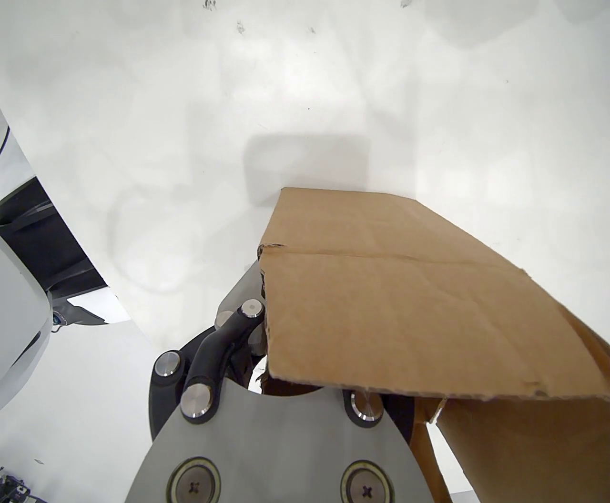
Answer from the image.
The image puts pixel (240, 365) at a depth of 77 mm.
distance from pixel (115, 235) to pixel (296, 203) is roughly 137 mm
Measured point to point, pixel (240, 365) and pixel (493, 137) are 170 mm apart.
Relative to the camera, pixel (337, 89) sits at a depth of 115 mm.
